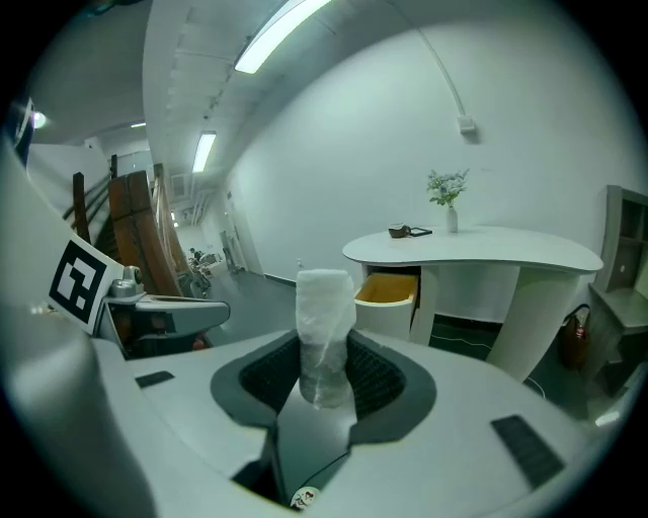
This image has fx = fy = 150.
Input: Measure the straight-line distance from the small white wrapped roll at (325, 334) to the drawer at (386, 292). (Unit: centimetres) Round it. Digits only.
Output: 71
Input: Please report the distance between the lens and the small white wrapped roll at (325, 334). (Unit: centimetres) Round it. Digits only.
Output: 8
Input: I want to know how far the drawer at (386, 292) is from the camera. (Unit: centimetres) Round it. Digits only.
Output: 71
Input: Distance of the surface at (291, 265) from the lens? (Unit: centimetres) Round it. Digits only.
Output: 205
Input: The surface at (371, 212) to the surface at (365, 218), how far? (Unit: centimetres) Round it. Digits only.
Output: 7
